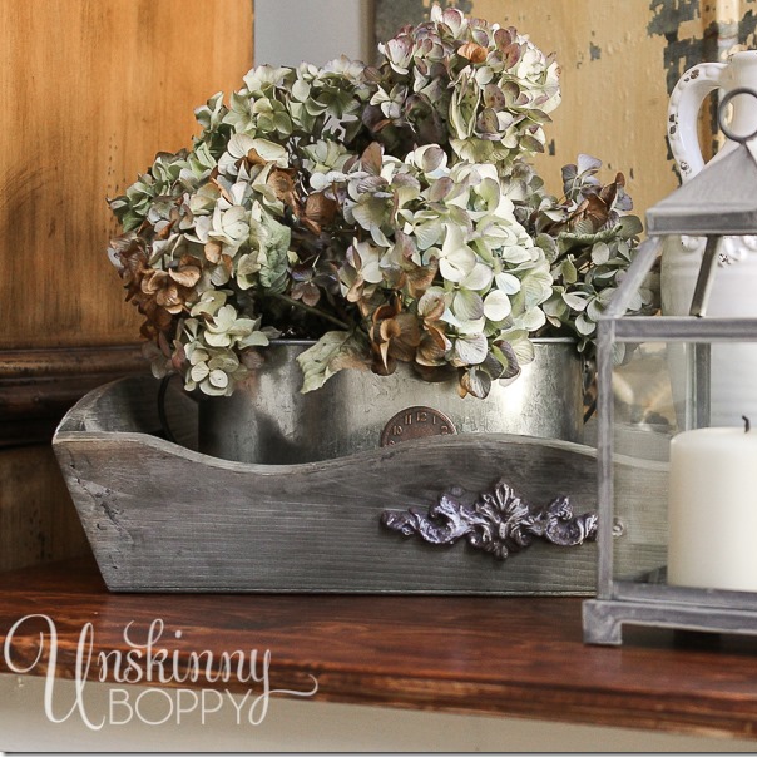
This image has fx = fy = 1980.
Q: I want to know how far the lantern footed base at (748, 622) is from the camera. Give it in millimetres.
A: 934 mm
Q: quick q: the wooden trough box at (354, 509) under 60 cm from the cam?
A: No
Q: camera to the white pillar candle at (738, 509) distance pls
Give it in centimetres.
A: 94.9 cm
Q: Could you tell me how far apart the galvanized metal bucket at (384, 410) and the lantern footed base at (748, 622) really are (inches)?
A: 11.6 in
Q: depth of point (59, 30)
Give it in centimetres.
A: 129.4 cm
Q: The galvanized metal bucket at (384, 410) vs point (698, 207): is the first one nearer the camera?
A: No
